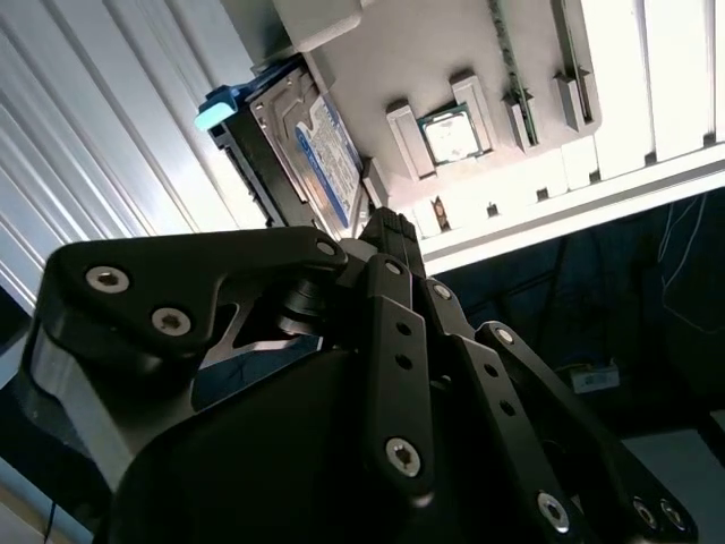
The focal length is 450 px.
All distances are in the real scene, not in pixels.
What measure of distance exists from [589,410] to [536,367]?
15 millimetres

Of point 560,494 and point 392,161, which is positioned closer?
point 560,494

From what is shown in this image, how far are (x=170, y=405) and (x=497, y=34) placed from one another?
30.0cm

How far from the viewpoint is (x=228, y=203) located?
1.214 ft

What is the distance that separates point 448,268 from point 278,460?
337mm

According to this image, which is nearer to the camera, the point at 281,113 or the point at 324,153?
the point at 281,113

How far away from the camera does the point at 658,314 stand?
137.1 cm

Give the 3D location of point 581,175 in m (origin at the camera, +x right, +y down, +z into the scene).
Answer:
(0.169, -0.073, 0.342)

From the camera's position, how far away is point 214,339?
0.094 m

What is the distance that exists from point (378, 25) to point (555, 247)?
1.095m

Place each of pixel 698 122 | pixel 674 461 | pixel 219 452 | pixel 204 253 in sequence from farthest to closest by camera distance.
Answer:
1. pixel 674 461
2. pixel 698 122
3. pixel 204 253
4. pixel 219 452

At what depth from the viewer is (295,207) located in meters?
0.200

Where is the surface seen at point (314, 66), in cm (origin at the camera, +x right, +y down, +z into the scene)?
(-2.8, -12.3, 26.9)

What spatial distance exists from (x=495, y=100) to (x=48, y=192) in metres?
0.366

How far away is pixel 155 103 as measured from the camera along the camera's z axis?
1.082 feet

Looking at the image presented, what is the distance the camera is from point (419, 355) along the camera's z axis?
0.091 m

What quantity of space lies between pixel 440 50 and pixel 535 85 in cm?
7.0

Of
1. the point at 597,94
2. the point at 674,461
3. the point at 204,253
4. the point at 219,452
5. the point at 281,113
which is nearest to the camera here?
the point at 219,452

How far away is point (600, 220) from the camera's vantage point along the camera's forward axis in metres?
0.357

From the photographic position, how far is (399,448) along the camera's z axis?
67 millimetres

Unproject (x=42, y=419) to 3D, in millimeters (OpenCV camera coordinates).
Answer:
(-60, 28, 84)

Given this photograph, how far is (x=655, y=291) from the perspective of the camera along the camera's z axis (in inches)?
52.20
